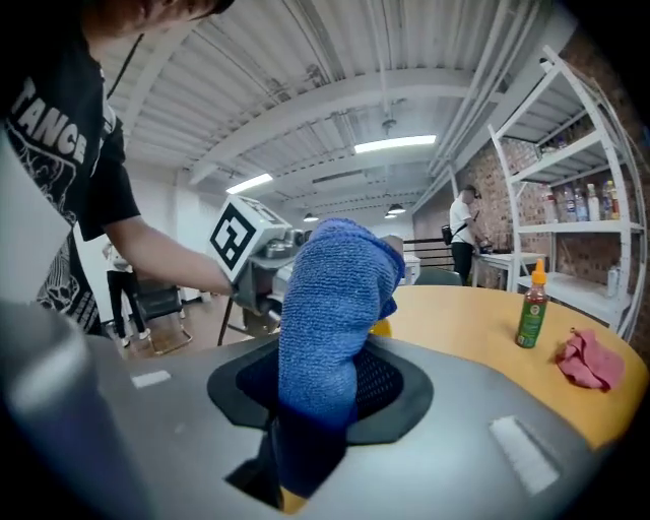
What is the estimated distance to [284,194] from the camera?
5.30 m

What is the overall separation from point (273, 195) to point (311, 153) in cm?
266.4

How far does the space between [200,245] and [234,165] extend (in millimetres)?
2014

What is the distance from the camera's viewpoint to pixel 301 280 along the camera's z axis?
0.238 feet

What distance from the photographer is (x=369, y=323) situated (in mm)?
73

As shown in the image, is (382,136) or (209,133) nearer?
(209,133)

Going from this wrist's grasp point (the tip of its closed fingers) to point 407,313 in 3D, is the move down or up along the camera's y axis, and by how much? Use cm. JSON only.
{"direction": "down", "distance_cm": 12.7}

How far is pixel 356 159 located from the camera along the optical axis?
9.985 feet

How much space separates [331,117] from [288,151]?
121.6 cm

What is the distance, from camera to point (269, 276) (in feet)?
0.47

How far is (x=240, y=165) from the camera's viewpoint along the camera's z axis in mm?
2952

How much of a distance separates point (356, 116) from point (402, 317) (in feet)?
9.44

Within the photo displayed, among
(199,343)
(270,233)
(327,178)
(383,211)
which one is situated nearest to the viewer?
(270,233)

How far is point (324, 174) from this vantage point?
11.266 ft

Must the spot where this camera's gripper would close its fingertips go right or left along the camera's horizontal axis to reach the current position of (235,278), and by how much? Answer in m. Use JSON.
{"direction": "left", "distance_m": 0.084}

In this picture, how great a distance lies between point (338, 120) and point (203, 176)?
283.1 centimetres

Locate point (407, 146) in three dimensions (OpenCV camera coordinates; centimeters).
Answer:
(170.1, -223.1, 249.6)

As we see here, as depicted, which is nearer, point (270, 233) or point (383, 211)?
point (270, 233)

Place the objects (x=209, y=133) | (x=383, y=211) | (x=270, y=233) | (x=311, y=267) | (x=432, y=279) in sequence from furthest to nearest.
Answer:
1. (x=383, y=211)
2. (x=209, y=133)
3. (x=432, y=279)
4. (x=270, y=233)
5. (x=311, y=267)

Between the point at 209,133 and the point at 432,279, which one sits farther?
the point at 209,133

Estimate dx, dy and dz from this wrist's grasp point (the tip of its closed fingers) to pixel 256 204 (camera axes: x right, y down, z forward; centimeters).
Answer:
(-7.2, -11.4, 6.0)

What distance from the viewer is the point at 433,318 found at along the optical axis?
1.223 ft

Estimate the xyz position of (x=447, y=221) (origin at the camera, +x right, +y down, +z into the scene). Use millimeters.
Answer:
(3109, -876, 3213)

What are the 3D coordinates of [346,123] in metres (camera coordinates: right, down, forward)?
(0.387, -2.247, 2.096)

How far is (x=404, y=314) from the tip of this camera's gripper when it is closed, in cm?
43.4

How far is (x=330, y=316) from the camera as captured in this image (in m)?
0.07

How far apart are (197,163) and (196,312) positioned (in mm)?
3003
